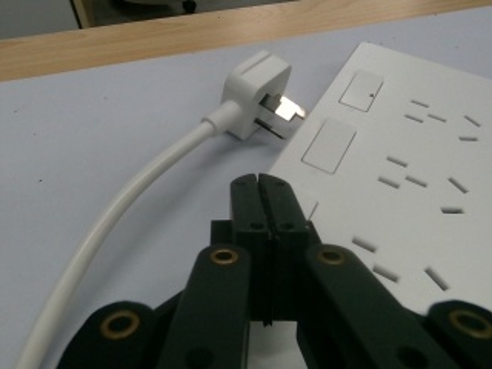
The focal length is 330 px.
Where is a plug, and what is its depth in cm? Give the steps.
Position in the image: (252, 97)
Edge pixels: (241, 139), (285, 62)
Size in the image = √((285 - 241)² + (139 - 62)²) = 89 px
Physical size ≈ 4.3 cm
Depth = focal length × physical size / size in the image = 330 × 4.3 / 89 = 15.9 cm
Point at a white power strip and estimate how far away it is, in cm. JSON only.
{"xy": [395, 163], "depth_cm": 13.4}
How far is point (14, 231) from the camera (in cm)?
14.0
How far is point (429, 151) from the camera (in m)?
0.138
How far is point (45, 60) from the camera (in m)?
0.255
